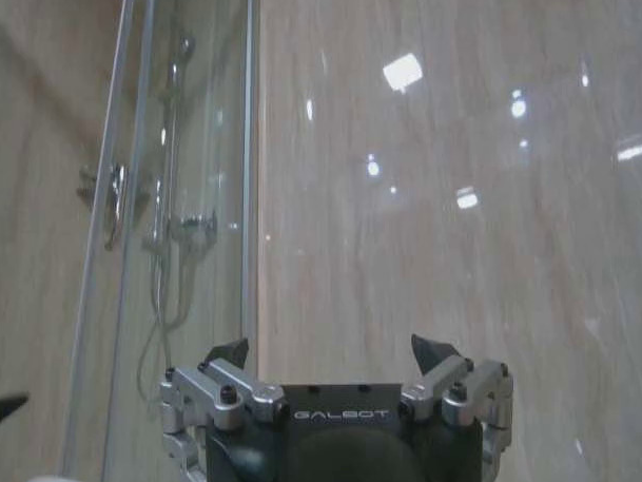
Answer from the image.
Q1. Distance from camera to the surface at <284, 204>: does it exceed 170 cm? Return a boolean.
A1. false

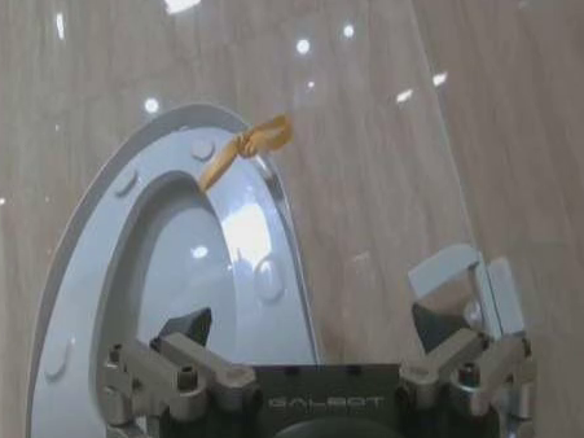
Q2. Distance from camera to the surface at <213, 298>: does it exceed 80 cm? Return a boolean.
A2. false

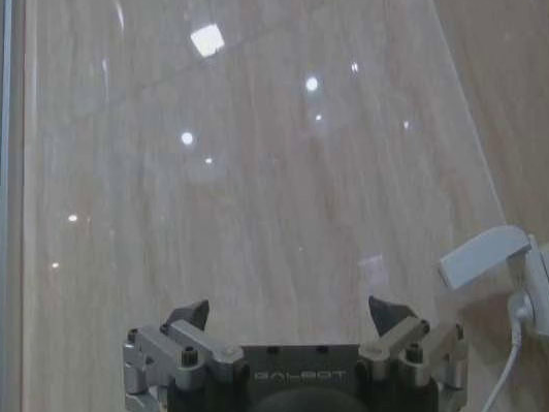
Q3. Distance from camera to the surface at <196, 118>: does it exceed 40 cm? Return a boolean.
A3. true

